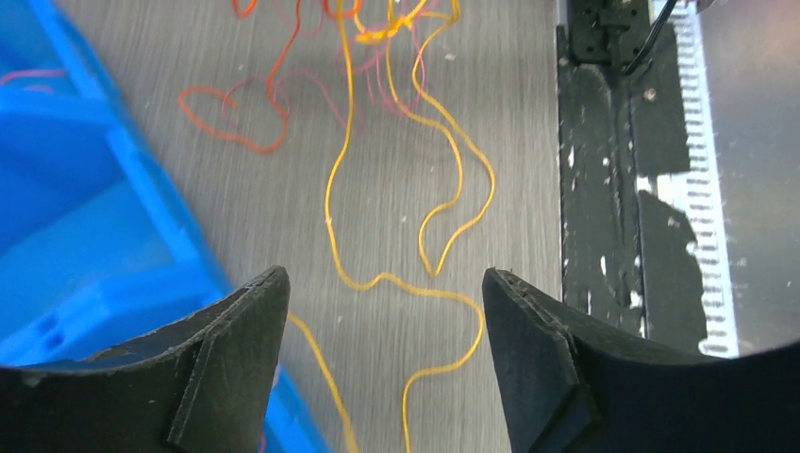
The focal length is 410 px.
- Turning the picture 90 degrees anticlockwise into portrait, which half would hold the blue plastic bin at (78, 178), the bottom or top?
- Bottom
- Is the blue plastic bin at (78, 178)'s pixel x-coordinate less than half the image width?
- Yes
